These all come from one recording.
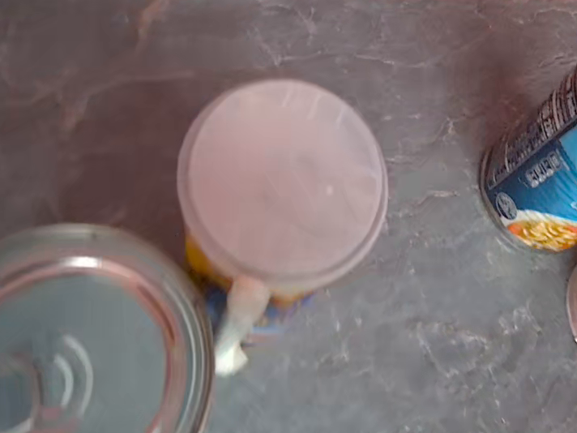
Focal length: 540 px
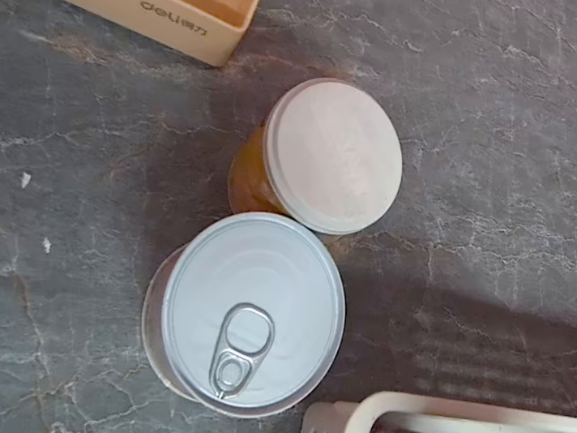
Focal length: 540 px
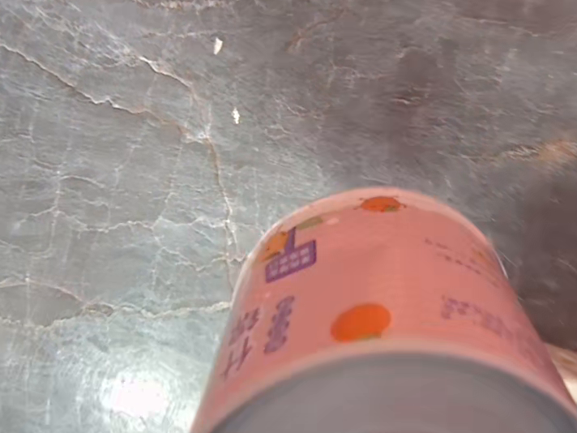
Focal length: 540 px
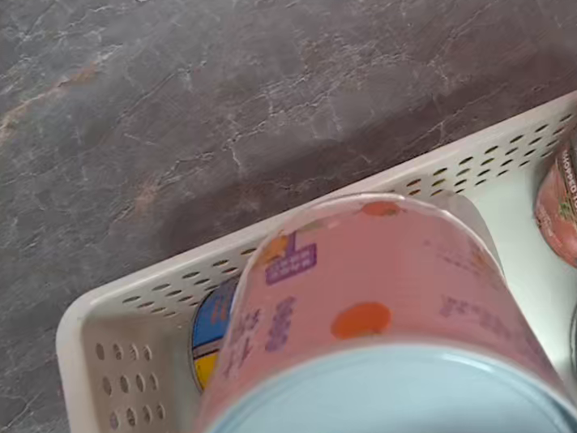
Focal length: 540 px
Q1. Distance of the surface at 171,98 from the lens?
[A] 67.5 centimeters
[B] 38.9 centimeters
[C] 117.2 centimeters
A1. B

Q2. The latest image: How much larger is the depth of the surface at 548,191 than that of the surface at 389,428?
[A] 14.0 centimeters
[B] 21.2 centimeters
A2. B

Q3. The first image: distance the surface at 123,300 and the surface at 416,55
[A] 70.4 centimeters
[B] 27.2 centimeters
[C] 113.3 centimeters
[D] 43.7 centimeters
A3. B

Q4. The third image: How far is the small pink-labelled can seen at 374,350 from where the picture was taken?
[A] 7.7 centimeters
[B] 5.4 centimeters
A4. A

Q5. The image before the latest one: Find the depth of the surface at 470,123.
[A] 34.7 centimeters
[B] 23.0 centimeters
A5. B

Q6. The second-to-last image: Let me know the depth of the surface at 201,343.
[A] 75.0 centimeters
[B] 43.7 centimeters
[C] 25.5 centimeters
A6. C

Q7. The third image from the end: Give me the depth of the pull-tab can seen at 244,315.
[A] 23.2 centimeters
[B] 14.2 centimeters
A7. A

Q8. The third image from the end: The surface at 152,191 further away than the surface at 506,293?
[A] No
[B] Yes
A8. A

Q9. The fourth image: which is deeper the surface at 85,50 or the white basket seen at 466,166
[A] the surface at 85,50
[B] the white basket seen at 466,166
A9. A

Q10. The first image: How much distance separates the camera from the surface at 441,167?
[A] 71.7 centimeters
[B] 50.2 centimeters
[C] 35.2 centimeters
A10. C

